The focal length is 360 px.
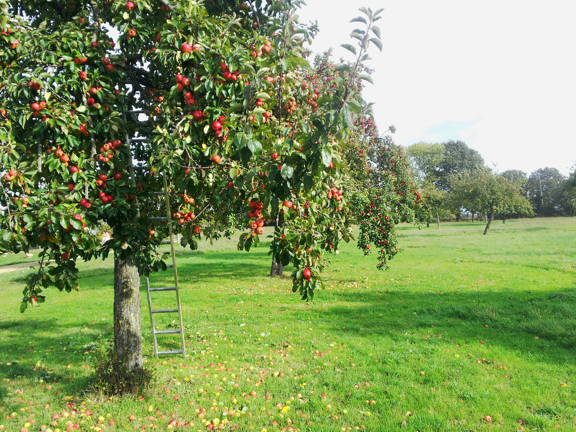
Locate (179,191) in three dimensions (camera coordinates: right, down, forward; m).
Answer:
(-1.18, -0.27, 3.87)

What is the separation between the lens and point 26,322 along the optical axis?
30.3ft

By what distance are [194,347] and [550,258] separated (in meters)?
15.2

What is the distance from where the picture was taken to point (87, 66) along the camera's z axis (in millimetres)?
3413

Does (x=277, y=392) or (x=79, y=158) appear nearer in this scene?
(x=79, y=158)

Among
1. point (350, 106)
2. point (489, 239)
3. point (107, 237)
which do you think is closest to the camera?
point (350, 106)

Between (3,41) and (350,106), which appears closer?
(350,106)

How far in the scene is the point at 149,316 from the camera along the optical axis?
8307 millimetres

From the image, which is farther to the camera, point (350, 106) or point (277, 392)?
point (277, 392)

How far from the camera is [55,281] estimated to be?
3.39 meters

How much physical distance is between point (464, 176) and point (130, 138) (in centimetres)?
3874

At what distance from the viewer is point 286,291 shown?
36.9 feet

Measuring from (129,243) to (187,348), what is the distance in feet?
11.5

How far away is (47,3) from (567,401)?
7916 mm

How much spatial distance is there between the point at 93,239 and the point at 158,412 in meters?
2.37

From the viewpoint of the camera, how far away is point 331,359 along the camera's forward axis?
18.5 feet

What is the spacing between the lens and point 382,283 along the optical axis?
39.0 feet

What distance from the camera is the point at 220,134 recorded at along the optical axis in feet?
9.43

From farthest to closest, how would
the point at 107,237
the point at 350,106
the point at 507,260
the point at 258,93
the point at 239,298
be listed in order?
the point at 507,260, the point at 239,298, the point at 107,237, the point at 258,93, the point at 350,106

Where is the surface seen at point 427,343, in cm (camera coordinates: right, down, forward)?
(244, 223, 621)

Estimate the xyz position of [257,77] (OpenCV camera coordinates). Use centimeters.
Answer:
(-21, -96, 248)

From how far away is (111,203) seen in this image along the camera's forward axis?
11.0 feet

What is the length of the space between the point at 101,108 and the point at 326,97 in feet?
7.50
